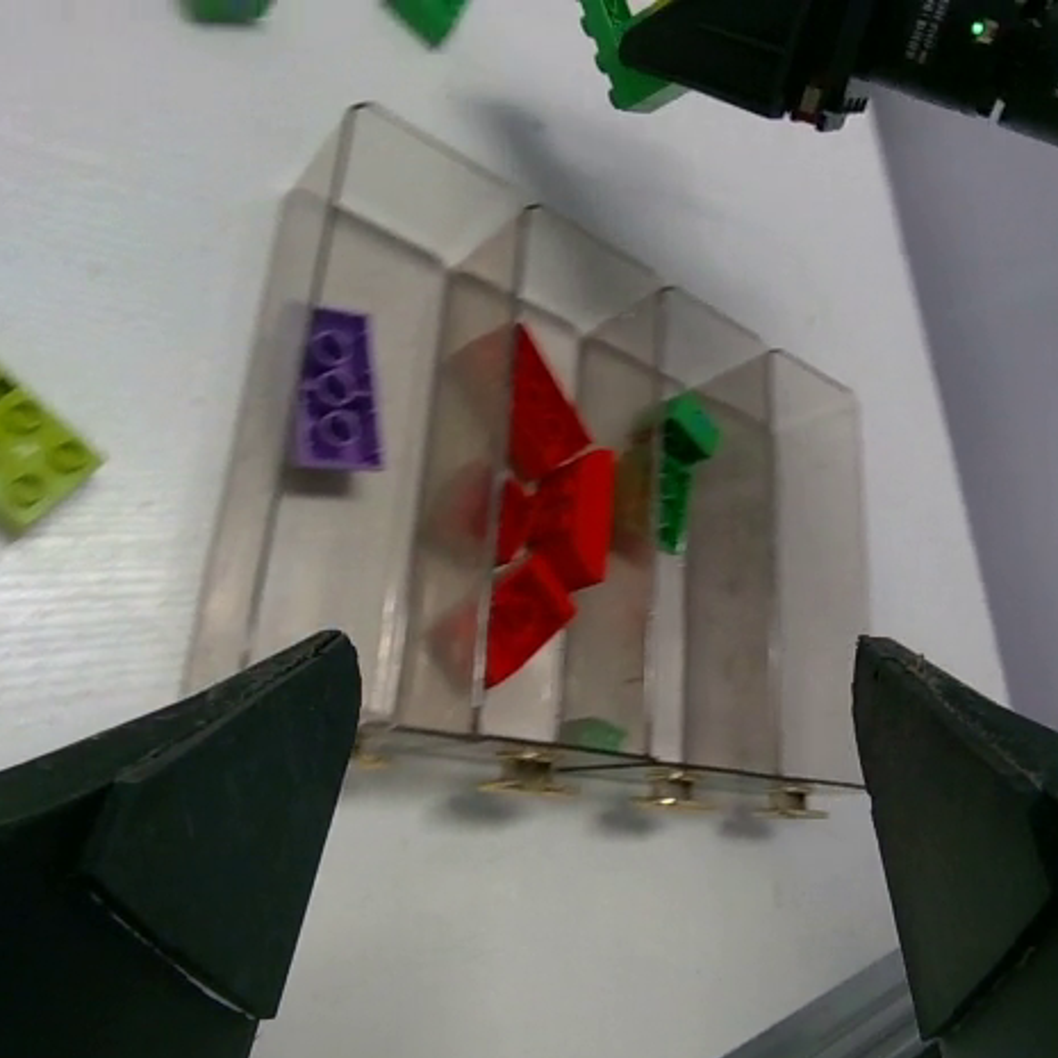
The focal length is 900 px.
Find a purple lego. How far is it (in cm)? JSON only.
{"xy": [335, 399], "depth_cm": 33.8}
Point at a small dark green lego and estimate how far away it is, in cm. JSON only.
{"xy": [638, 92], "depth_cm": 39.5}
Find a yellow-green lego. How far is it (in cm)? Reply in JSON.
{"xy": [5, 453], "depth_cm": 26.1}
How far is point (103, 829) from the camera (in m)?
0.08
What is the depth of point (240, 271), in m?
0.34
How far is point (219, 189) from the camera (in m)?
0.34
